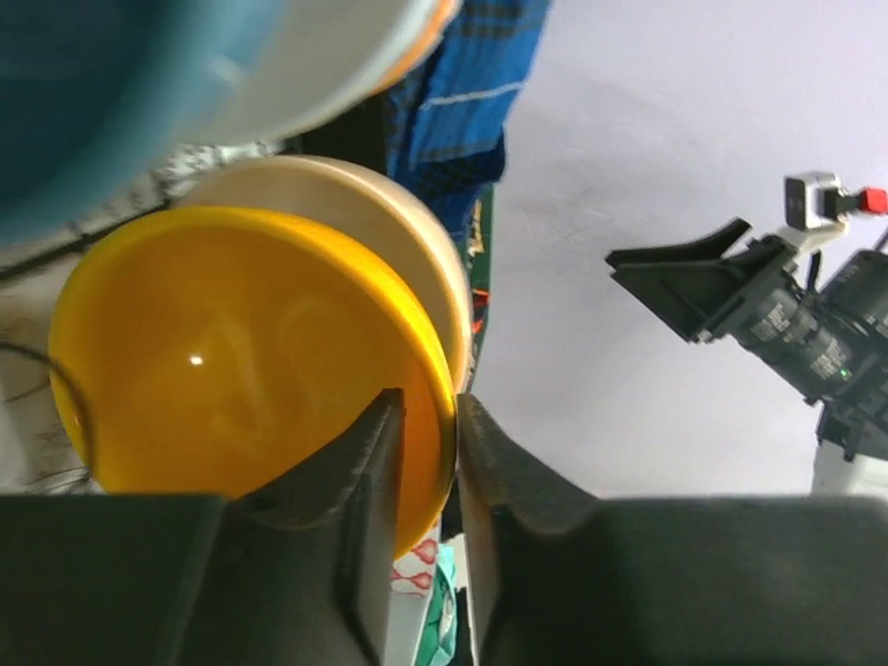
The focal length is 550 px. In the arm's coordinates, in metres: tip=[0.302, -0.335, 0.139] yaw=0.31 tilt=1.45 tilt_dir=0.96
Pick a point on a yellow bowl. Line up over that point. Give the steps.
Yellow bowl: at (226, 336)
Going straight down, the gripper lands at: (152, 387)
Offset right in the image: about 0.015 m
Offset up in the image: about 0.013 m
Image right, in the arm's axes = (cos(yaw), sin(yaw)) = (cos(0.31), sin(0.31)) = (0.952, 0.305)
Image up, in the arm's axes = (-sin(yaw), cos(yaw)) = (-0.305, 0.952)
Move = offset right * image right + offset up * image up = 0.015 * (0.952, 0.305) + 0.013 * (-0.305, 0.952) = (0.010, 0.017) m
Target = tip + move = (0.302, -0.335) + (0.010, 0.017) = (0.312, -0.318) m
Distance to move = sqrt(0.010^2 + 0.017^2) = 0.01972 m
Lined up before moving (within 0.02 m)? 0.01972 < 0.02, so yes
